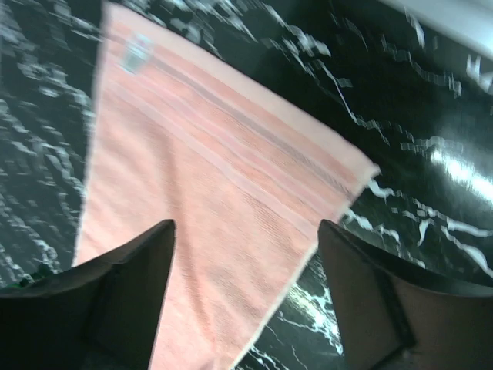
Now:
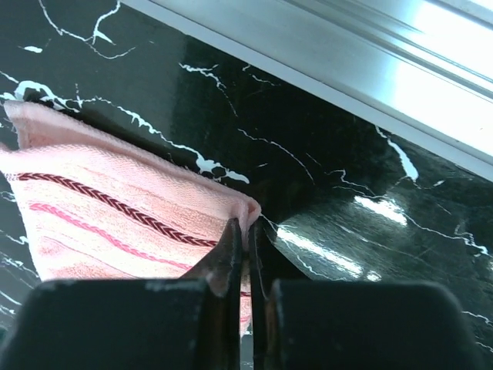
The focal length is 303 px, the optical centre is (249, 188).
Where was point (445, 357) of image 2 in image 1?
on the gripper
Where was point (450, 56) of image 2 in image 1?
out of view
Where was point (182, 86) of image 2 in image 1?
out of view
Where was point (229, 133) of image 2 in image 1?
[324, 19]
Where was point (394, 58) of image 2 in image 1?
out of view
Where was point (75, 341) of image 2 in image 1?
on the gripper
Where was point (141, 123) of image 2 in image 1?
[274, 16]
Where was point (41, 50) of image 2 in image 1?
out of view
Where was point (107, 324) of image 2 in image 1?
on the gripper
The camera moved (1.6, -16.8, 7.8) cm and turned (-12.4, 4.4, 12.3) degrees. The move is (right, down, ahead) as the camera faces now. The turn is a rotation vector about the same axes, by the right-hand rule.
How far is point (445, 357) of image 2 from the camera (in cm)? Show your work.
Match in image 1: it moves with the camera, so can't triangulate
Depth ≈ 3.0 cm
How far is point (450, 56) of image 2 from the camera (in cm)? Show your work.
Match in image 1: out of view, so can't triangulate
Depth ≈ 9.5 cm
